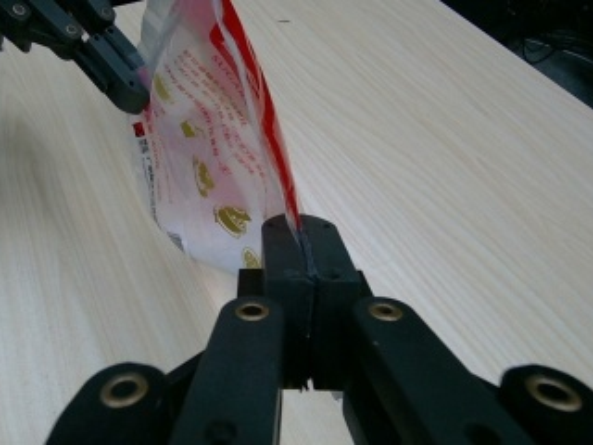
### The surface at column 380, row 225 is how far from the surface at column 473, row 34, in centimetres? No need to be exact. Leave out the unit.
33

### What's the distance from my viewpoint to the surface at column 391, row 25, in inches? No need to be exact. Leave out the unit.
20

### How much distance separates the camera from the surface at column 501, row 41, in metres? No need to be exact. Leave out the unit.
1.53

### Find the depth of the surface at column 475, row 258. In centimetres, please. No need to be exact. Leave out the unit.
33

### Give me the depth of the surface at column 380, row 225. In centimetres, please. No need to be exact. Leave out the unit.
33

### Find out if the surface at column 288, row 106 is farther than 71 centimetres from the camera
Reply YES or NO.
NO

